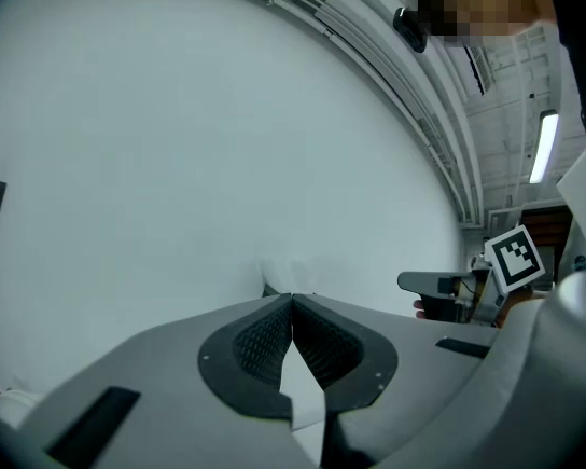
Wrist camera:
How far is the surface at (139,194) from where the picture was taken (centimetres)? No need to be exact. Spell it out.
thirty-one centimetres
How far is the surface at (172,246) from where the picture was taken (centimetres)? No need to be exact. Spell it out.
thirty-six centimetres
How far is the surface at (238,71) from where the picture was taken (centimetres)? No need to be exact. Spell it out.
forty-one centimetres
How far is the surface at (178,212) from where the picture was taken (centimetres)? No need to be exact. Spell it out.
thirty-six centimetres
